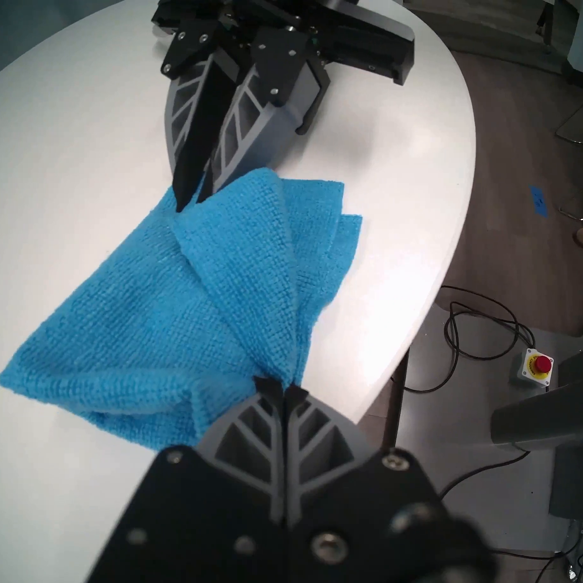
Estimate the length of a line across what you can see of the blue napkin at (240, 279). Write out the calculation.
True size ≈ 15.1 cm
Endpoints: (100, 427), (333, 182)
Size in pixels = √((333 − 100)² + (427 − 182)²) = 338 px
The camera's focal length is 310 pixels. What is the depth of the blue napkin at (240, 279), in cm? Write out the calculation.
Distance from the camera = focal length × true size ÷ size in pixels = 310 × 15.1 ÷ 338 = 13.8 cm
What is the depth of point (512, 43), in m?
1.463
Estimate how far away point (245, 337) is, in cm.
12.6
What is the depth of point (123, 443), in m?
0.122
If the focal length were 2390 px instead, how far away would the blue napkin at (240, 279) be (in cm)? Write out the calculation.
Distance from the camera = focal length × true size ÷ size in pixels = 2390 × 15.1 ÷ 338 = 106.8 cm
